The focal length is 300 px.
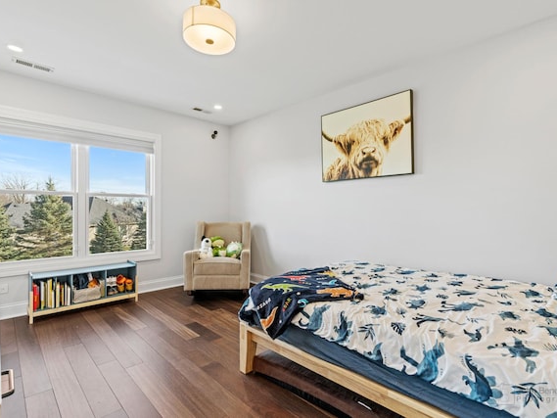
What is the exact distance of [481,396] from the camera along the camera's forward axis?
1.12 meters

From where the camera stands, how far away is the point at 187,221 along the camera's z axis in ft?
14.8

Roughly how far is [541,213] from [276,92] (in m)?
2.78

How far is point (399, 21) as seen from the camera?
7.29 ft

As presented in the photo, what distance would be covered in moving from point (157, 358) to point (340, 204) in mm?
2324

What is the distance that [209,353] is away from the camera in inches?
94.2

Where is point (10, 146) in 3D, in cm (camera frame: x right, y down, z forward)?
(-285, -67, 325)

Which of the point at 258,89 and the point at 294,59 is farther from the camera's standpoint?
the point at 258,89

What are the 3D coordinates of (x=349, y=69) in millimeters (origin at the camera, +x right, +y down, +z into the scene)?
(714, -1386, 2997)

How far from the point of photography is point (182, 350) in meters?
2.45

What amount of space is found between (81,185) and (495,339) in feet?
13.6

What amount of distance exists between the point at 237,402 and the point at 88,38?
9.62ft

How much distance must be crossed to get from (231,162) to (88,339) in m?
3.12

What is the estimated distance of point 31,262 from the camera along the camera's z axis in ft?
10.9

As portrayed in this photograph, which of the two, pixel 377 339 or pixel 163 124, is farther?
pixel 163 124

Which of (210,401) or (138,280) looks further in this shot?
(138,280)

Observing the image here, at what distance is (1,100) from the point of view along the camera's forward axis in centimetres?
309

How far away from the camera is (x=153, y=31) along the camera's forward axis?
2.38 metres

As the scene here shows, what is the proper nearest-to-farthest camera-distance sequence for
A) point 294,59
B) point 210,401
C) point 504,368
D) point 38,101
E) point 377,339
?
point 504,368
point 377,339
point 210,401
point 294,59
point 38,101

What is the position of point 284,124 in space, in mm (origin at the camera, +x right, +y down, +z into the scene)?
(83, -1143, 4093)

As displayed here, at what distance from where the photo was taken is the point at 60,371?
7.04 ft

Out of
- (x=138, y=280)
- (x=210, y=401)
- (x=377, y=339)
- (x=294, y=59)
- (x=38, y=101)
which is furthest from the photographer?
(x=138, y=280)

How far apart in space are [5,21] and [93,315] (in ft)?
8.85
